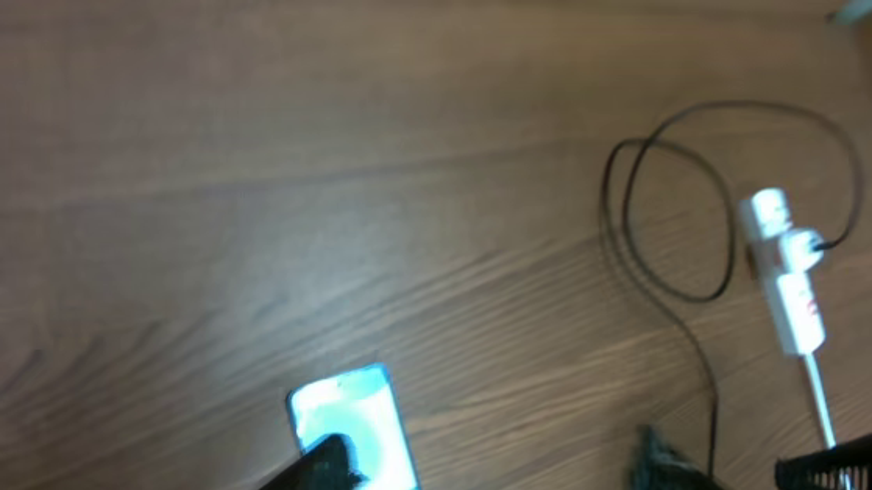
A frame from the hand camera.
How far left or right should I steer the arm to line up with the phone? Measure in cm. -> 11.8 cm to the left
